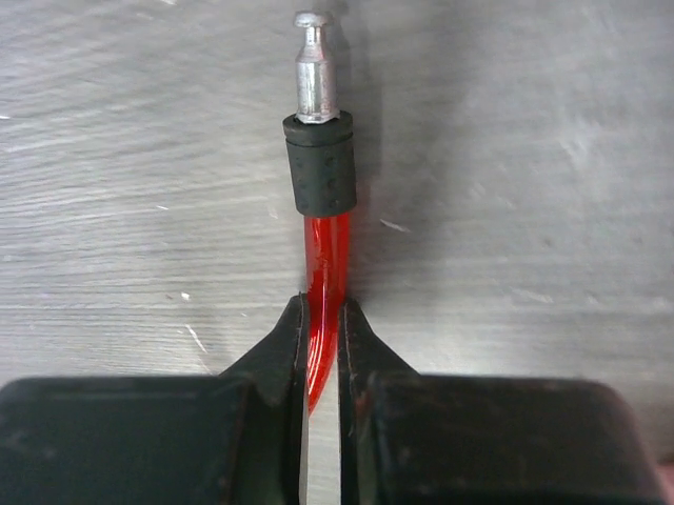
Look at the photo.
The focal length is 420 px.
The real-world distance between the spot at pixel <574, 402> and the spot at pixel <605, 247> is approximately 100 millimetres.
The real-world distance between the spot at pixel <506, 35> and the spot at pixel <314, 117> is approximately 48 millimetres.
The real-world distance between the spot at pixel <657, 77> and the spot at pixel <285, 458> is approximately 108 millimetres.
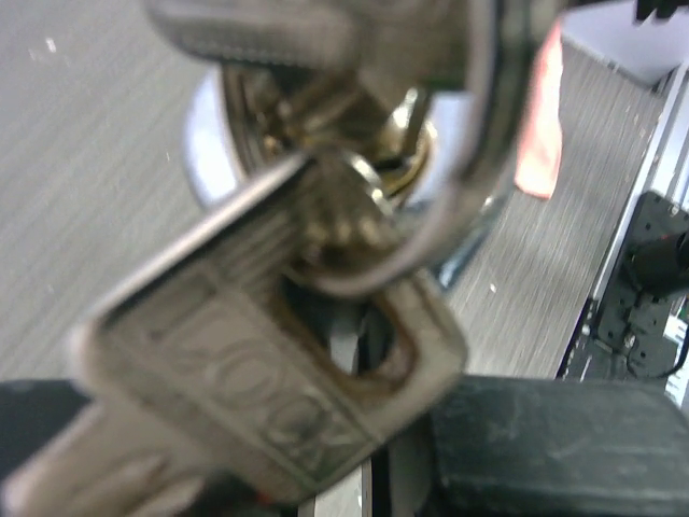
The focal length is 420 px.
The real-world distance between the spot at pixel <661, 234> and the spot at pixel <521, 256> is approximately 179 millimetres.
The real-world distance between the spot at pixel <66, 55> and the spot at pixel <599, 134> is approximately 592 millimetres.
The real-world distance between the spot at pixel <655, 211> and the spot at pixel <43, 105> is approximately 654 millimetres.
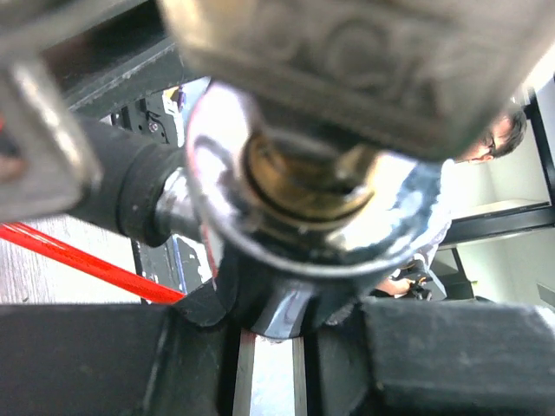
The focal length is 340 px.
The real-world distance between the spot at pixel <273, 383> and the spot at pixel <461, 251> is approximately 4465 millimetres.
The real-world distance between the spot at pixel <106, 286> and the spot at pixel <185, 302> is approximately 262 millimetres.
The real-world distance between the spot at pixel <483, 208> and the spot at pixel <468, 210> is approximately 153 millimetres.
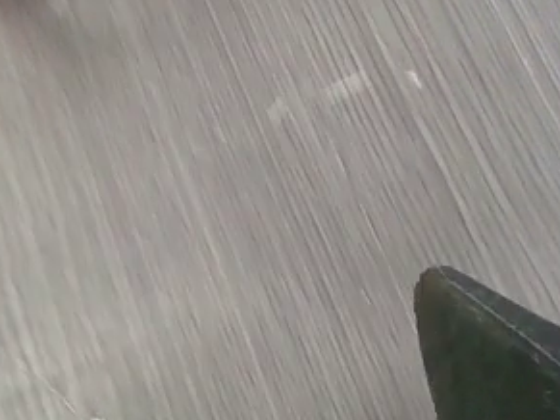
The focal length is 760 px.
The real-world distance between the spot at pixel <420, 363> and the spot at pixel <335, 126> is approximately 86 millimetres.
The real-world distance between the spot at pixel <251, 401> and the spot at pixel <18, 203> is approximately 105 millimetres.
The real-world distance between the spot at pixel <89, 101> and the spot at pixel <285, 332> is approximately 108 millimetres.
